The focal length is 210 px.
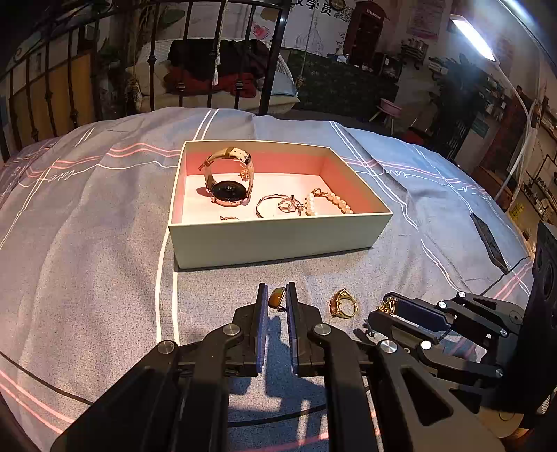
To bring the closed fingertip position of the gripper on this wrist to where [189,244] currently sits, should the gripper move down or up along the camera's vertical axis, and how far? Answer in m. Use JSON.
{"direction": "up", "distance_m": 0.028}

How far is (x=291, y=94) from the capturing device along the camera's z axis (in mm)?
1219

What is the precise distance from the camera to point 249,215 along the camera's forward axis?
0.220m

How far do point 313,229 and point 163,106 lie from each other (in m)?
1.280

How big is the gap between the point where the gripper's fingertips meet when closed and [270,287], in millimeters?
33

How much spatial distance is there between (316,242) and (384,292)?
81 mm

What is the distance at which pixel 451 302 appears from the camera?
116 millimetres

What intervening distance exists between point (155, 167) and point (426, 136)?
7.443ft

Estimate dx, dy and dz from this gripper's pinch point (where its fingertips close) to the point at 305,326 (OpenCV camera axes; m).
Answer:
(0.012, 0.004, -0.048)

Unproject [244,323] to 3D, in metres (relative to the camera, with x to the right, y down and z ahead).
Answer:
(-0.014, 0.038, 0.086)

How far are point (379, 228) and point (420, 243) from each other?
9.1 cm

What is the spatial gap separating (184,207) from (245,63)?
57.05 inches

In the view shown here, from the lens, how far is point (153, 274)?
0.143 metres

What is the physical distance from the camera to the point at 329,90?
2.059 metres

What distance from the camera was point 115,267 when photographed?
5.41 inches

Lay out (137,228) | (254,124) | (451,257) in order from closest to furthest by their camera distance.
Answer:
1. (137,228)
2. (451,257)
3. (254,124)

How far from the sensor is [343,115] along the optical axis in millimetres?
2381

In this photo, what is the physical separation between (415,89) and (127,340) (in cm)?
357.1

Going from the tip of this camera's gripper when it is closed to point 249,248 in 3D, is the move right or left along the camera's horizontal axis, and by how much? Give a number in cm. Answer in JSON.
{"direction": "left", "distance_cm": 2.1}

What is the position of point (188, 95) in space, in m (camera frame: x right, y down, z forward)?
(-0.519, -0.807, 0.971)

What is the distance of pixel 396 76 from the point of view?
85.74 inches

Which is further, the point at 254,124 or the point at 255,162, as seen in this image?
the point at 254,124

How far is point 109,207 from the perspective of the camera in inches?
7.06

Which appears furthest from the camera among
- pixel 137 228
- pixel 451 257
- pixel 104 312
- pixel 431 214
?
pixel 431 214

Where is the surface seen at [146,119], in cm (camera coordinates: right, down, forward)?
(-26.8, -23.3, 32.8)

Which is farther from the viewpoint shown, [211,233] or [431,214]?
[431,214]

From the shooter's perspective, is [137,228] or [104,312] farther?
[137,228]
